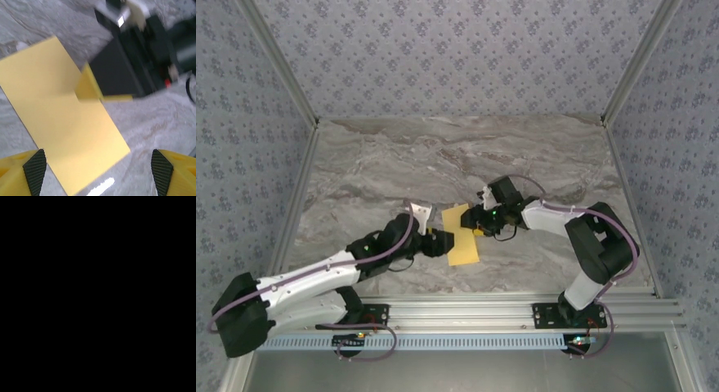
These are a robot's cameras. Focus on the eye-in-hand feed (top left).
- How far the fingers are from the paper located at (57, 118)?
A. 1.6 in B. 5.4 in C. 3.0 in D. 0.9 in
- B
